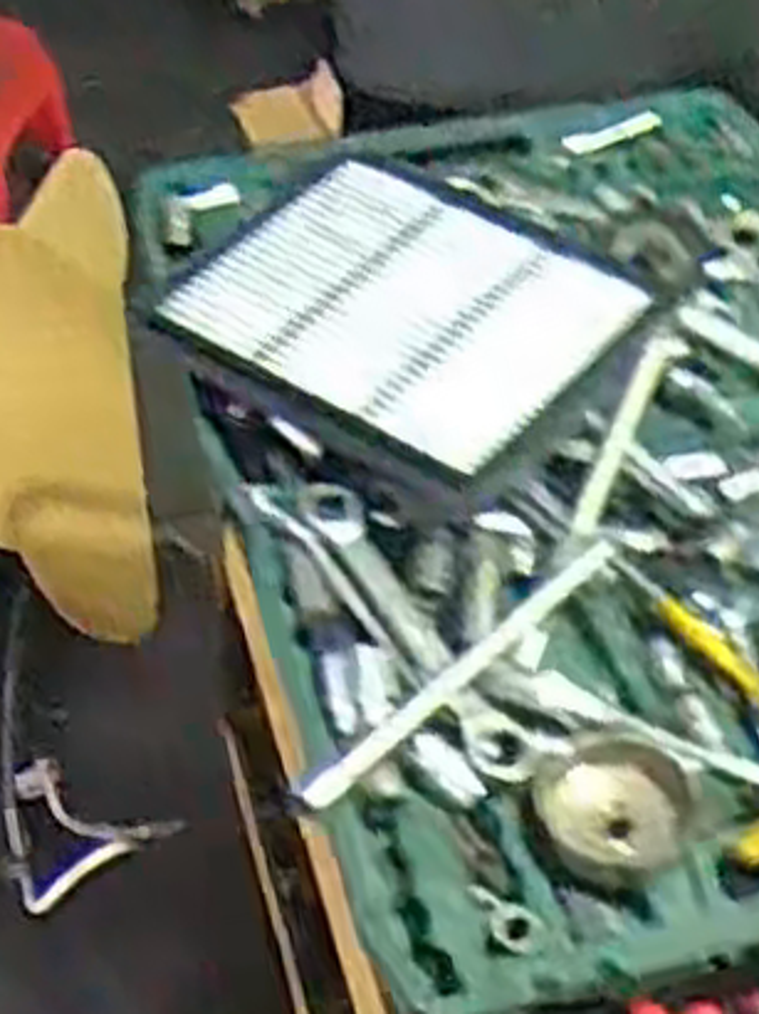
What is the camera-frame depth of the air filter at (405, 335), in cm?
107.5
